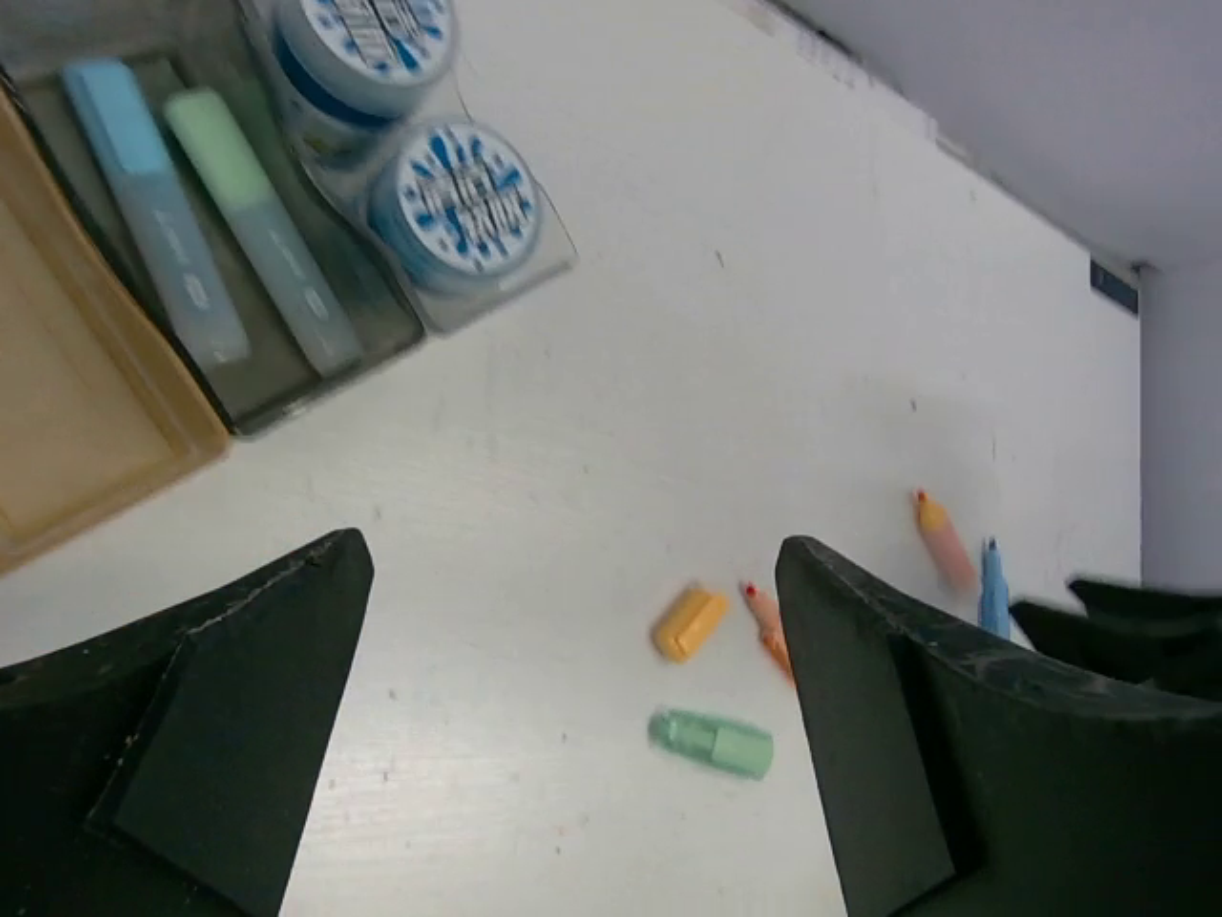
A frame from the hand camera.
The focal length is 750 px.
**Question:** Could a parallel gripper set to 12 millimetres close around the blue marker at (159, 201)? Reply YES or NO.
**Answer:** NO

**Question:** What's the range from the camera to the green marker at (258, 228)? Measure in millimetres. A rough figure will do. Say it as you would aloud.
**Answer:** two hundred ninety-eight millimetres

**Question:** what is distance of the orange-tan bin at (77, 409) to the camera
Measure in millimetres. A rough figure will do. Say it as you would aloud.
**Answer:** two hundred seventy-six millimetres

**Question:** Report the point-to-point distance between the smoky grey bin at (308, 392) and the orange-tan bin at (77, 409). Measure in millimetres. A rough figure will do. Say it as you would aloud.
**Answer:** ninety millimetres

